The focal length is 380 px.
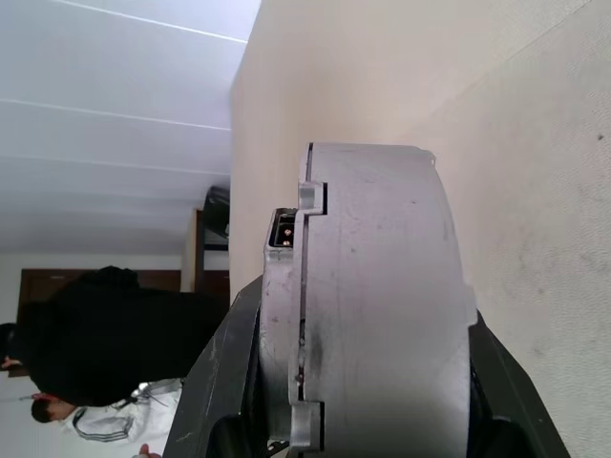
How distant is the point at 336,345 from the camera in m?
0.061

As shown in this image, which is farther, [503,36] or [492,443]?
[503,36]

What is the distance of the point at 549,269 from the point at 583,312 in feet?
0.065

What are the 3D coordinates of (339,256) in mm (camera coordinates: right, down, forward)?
(7, 5, 65)

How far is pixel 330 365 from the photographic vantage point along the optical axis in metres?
0.060

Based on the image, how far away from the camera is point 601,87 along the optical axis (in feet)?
0.429

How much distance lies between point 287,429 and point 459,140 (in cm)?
17.5

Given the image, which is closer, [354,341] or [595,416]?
[354,341]

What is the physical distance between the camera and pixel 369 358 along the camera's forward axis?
0.060 metres

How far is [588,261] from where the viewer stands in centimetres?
13.6

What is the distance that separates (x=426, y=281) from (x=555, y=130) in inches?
4.89

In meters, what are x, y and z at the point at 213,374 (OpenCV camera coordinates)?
(-0.014, 0.024, 0.062)

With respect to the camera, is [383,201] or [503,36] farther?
[503,36]

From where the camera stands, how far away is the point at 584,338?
135 mm

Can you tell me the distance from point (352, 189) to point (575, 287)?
0.389 ft

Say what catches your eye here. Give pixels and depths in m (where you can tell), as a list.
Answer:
- housing (381,297): 0.063 m
- dark-haired person (85,344)
- lid (283,315): 0.068 m

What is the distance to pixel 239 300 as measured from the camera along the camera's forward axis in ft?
0.261

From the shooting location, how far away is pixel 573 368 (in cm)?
13.8
